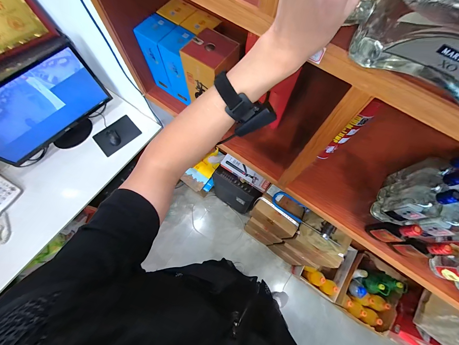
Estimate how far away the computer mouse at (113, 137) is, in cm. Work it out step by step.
Opposite edges: (110, 129), (118, 145)
Actual size ~ 9.3 cm
Size in the image = sqrt((118 - 110)**2 + (145 - 129)**2) = 18 px
Focal length ~ 210 px
Depth = focal length * actual size / size in the image = 210 * 9.3 / 18 = 108.5 cm
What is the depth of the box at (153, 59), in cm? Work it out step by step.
Opposite edges: (160, 16), (156, 85)
Actual size ~ 25.1 cm
Size in the image = sqrt((160 - 156)**2 + (85 - 16)**2) = 69 px
Depth = focal length * actual size / size in the image = 210 * 25.1 / 69 = 76.4 cm
